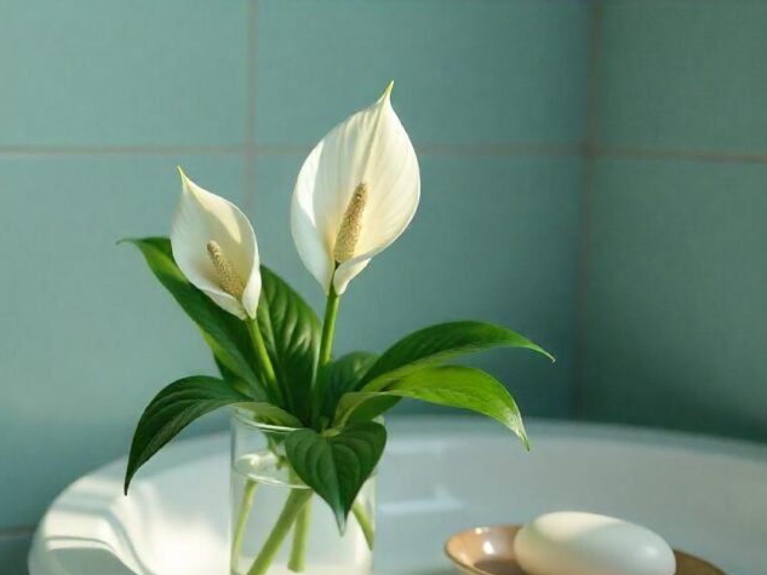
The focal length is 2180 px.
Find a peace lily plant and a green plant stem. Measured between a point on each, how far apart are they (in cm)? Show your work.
Peace lily plant: at (296, 339), depth ~ 112.9 cm
Green plant stem: at (319, 367), depth ~ 108.8 cm
Difference in the image plane ~ 1.7 cm
Depth difference = 112.9 - 108.8 = 4.1 cm
Straight-line distance = sqrt(difference in the image plane**2 + depth difference**2) = sqrt(1.7**2 + 4.1**2) = 4.4 cm
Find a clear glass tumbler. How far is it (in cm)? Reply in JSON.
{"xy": [291, 540], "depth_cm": 108.8}
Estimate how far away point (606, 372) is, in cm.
148.8
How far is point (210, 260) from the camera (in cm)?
104.6
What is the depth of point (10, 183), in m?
1.266
